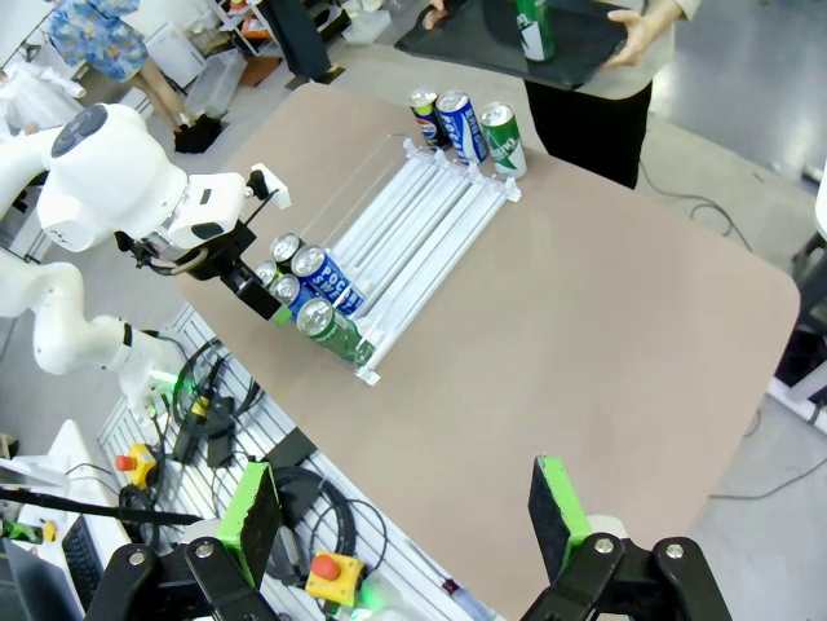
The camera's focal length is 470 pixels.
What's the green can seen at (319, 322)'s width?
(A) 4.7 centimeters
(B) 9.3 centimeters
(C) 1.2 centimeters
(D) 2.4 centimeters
A
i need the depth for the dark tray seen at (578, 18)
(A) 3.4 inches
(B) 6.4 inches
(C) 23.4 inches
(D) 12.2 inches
C
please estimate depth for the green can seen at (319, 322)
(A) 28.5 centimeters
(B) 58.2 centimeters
B
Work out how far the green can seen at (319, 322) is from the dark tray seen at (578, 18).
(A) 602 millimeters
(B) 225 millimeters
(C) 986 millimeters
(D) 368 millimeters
A
